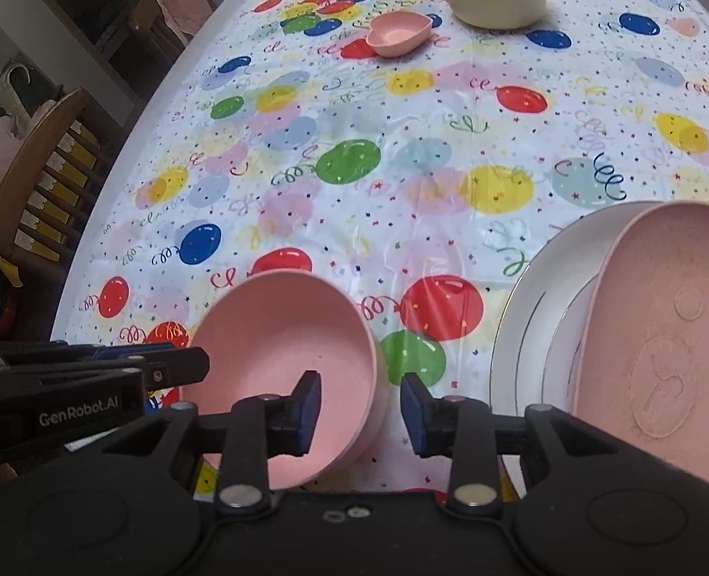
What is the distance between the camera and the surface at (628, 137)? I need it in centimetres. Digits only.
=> 23.0
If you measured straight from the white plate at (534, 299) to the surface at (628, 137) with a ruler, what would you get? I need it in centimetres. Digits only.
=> 16.8
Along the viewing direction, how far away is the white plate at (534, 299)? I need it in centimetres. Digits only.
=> 18.8
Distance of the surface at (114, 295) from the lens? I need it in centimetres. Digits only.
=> 32.4
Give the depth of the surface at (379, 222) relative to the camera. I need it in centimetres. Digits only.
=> 26.3
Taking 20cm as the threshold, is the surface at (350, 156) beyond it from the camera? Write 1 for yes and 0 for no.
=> 1
